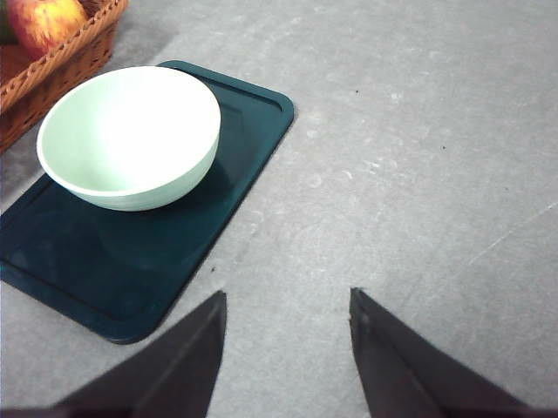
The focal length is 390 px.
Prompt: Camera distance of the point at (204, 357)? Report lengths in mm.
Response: 98

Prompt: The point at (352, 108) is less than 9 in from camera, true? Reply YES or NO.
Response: NO

